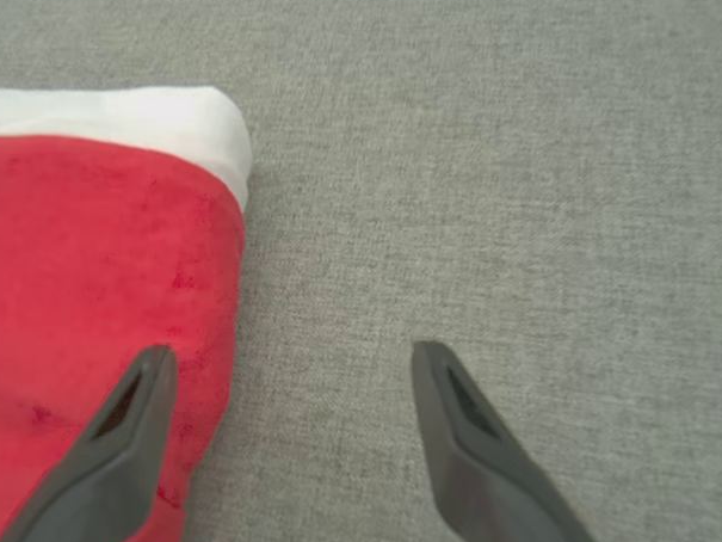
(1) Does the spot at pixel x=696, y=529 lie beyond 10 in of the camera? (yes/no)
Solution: No.
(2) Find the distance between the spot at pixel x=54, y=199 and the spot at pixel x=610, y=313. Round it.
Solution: Looks like 13 cm.
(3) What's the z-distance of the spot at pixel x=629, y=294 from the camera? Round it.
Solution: 14 cm or so.
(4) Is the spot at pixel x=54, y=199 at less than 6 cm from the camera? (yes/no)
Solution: No.
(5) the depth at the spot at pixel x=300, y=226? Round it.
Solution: The depth is 16 cm.
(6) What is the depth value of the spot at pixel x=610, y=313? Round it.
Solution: The camera is 14 cm from the spot at pixel x=610, y=313.
